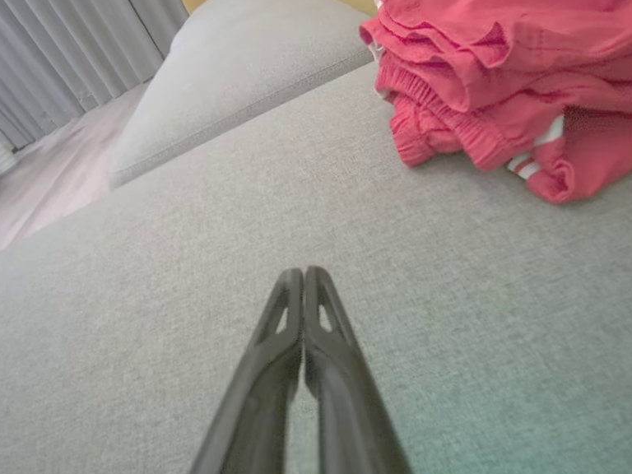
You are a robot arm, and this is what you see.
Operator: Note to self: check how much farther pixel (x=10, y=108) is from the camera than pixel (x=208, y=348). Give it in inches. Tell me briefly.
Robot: It's 128.7 in farther away.
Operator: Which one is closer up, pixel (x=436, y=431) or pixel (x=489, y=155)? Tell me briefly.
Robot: Pixel (x=436, y=431) is the nearer one.
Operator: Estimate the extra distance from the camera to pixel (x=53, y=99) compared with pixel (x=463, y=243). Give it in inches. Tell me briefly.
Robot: Approximately 130.8 in.
